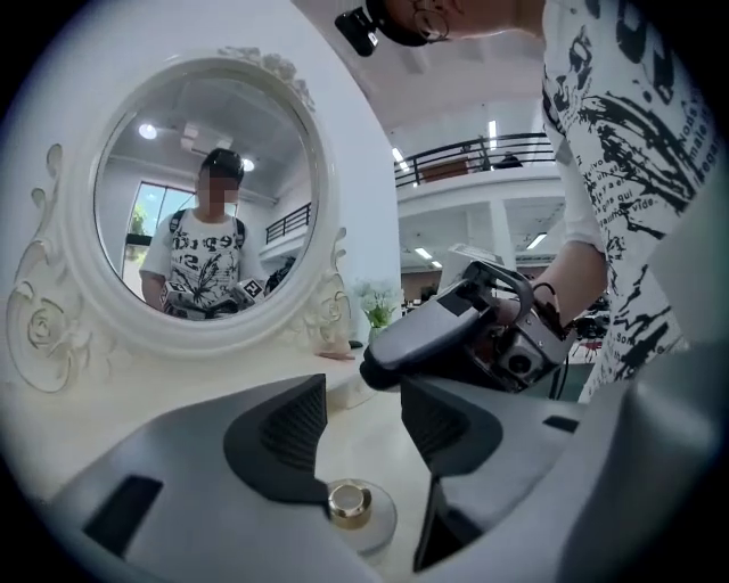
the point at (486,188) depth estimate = 2126 mm.
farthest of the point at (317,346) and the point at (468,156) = The point at (468,156).
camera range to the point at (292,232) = 379 mm.
